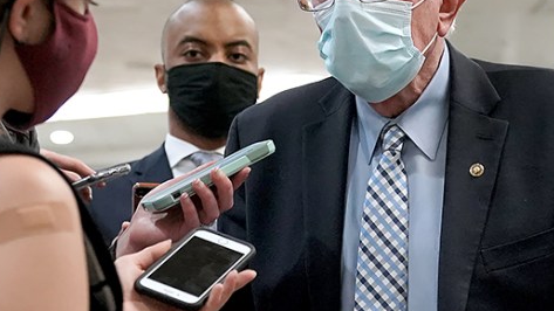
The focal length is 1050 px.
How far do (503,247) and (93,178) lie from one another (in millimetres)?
719

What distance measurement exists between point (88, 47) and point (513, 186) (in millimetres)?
980

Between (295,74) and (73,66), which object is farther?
(295,74)

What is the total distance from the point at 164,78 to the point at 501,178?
6.45 ft

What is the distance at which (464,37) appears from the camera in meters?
10.5

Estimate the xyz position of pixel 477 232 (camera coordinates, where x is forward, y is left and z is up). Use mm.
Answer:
(1846, -353, -135)

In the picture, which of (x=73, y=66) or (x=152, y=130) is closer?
(x=73, y=66)

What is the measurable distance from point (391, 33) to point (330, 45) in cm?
12

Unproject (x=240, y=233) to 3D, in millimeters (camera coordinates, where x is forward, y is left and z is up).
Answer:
(2123, 73, -157)

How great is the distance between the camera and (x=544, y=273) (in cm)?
181

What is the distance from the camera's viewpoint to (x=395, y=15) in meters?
2.05

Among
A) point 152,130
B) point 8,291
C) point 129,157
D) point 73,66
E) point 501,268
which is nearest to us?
point 8,291

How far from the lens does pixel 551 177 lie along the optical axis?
1872mm

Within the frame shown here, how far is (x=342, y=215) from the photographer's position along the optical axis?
1980mm

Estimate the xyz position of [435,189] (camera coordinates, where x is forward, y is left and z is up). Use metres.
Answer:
(1.96, -0.30, -0.06)

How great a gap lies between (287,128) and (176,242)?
1.82 feet

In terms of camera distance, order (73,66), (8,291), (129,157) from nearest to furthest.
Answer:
(8,291)
(73,66)
(129,157)

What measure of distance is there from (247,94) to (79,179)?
5.48 feet

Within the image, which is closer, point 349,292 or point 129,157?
point 349,292

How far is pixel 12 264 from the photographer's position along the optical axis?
94cm

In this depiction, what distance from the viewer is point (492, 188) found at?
1.89m

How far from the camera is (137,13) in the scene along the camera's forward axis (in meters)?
9.49

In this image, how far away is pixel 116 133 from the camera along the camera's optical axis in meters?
15.6
